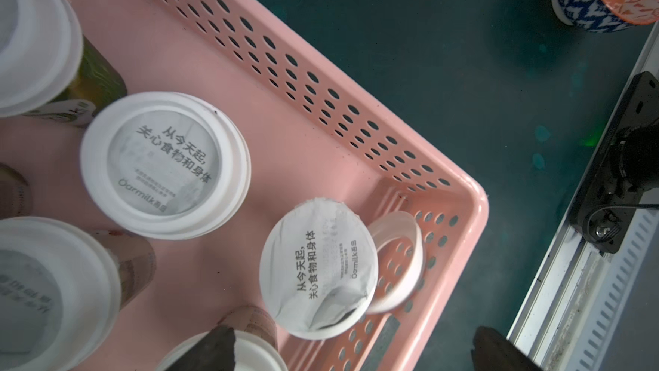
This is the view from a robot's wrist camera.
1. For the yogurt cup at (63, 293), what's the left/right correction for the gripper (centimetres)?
12.6cm to the left.
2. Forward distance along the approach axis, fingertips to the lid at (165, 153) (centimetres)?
5.8cm ahead.
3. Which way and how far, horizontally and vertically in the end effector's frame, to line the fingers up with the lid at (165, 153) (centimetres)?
Shift 9.4cm to the left and 5.1cm up.
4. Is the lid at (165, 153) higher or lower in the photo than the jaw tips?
In the photo, the lid at (165, 153) appears higher than the jaw tips.
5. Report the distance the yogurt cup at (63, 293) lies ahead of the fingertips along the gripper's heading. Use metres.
About 0.018m, forward only.
